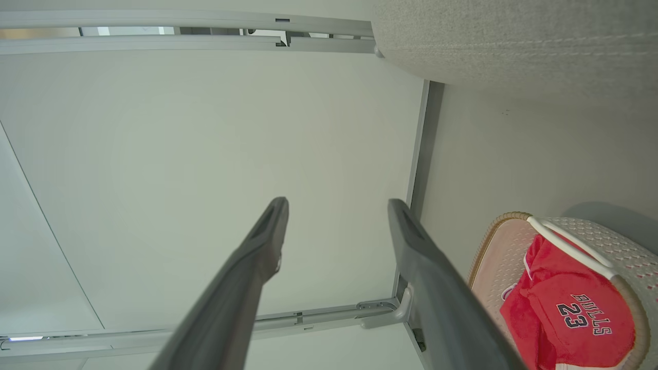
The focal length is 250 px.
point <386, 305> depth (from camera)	106 centimetres
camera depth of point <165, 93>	66 centimetres
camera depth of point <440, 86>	77 centimetres
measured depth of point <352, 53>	68 centimetres
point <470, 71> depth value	23 centimetres
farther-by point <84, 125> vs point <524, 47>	49 centimetres
